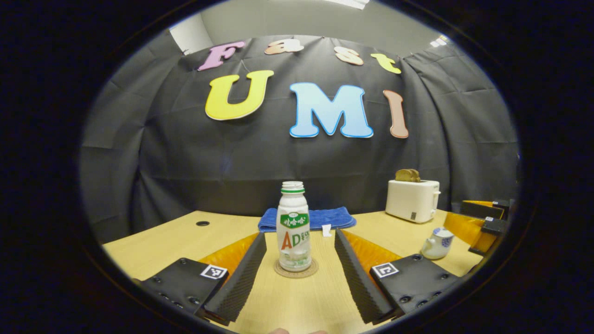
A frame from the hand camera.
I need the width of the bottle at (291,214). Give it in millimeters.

52 millimetres

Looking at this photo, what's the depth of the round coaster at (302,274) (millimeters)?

224 millimetres

